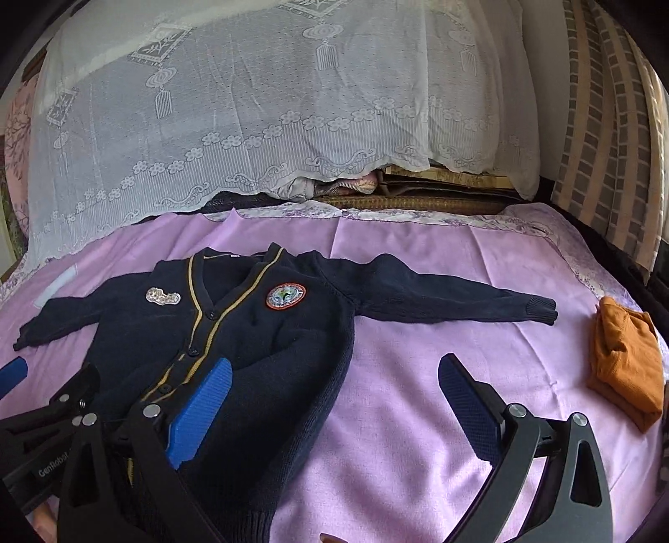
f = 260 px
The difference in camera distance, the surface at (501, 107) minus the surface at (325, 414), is thirteen inches.
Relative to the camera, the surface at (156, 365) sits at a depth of eight inches.
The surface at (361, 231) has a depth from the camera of eighteen inches.
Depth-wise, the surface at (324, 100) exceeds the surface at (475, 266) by five inches.
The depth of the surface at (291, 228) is eighteen inches.
